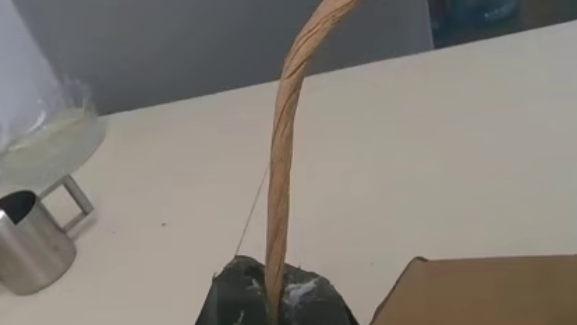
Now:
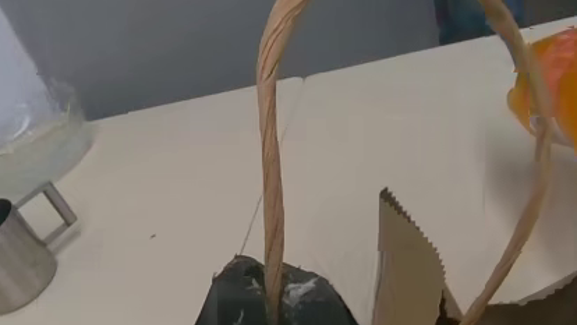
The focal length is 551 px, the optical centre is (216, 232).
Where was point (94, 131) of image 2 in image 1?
[106, 125]
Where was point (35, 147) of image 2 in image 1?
[53, 141]
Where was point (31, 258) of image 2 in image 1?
[53, 244]
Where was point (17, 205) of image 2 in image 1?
[40, 196]
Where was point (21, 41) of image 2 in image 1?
[36, 39]
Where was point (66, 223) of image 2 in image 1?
[83, 213]
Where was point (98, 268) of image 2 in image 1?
[113, 253]
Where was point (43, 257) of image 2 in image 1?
[64, 243]
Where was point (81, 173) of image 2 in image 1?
[95, 166]
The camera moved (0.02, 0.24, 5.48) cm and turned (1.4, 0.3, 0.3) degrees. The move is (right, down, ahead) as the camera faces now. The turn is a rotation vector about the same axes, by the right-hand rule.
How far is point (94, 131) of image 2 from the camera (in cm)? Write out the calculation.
Same point in image 1: (106, 125)
Lens distortion: small
With the camera's turn undone = (106, 125) rotated by (-1.4, -0.3, -0.3) degrees = (103, 139)
Disparity in x = 103 - 94 = 9 px, too small to triangulate
Depth ~ 71.7 cm
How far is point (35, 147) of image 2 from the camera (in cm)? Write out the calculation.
Same point in image 1: (53, 141)
Lens distortion: small
With the camera's turn undone = (53, 141) rotated by (-1.4, -0.3, -0.3) degrees = (50, 156)
Disparity in x = 50 - 35 = 15 px
Pixels from centre = 50 - 216 = -166 px
Depth = (focal length * move right - pixels from centre * move ahead) / disparity = (551 * 0.02 - (-166) * 5.48) / 15 = (11.02 - (-909.68)) / 15 = 920.7 / 15 = 61.4 cm
